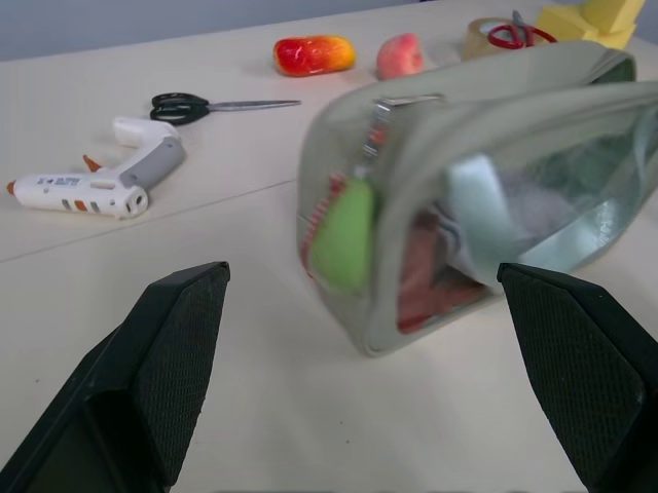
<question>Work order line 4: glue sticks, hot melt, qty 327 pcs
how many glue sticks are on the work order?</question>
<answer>The work order lists 327 pcs of glue sticks.</answer>
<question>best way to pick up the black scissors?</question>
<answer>Grip the closed handles, avoid the blade tips.</answer>
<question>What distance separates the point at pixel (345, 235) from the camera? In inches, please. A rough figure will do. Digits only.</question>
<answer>7</answer>
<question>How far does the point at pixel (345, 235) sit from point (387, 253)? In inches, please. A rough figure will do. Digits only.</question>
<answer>1</answer>
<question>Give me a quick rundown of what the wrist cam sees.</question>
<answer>A pale table with a grey-green zip bag with clear panels, slightly blurred, between two black gripper fingers. A white and grey glue gun and black-handled scissors lie on the left. Toward the back are a red and yellow fruit-like item, a pinkish peach-like one, a tape roll with red-handled scissors, and some yellow blocks.</answer>
